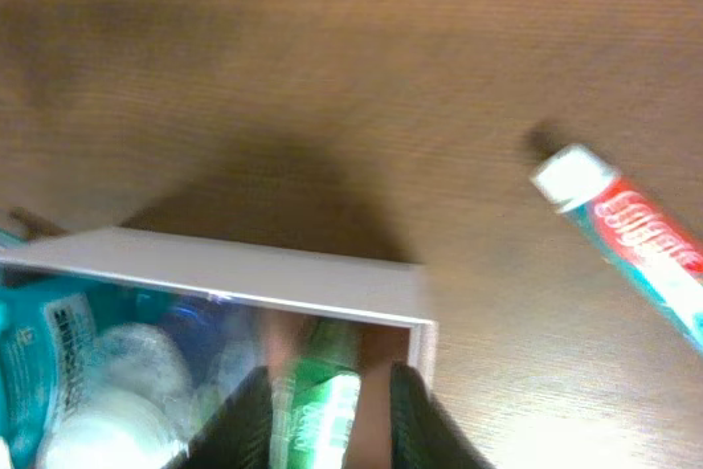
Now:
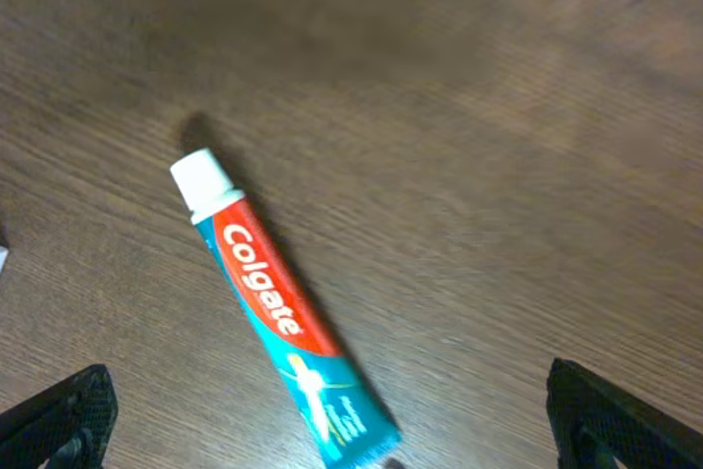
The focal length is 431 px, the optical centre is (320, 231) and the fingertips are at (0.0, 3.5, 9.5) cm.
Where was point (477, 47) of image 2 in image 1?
out of view
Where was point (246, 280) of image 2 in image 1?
[625, 238]
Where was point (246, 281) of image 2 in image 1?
[625, 239]
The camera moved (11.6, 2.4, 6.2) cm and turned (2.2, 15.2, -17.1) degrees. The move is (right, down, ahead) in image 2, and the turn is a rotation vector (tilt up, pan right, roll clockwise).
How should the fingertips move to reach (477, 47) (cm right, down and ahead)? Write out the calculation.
Match in image 1: out of view, so can't triangulate
Estimated depth ≈ 17.5 cm
Right of the camera = (x - centre x) · depth / focal length = (477 - 320) · 17.5 / 431 = 6.4 cm
Down from the camera = (y - centre y) · depth / focal length = (47 - 231) · 17.5 / 431 = -7.5 cm
Offset = (right, down, depth) - fingertips = (6.4, -7.5, 17.5) - (0.0, 3.5, 9.5) = (6.4, -11.0, 8.0) cm
Between the fingers? no
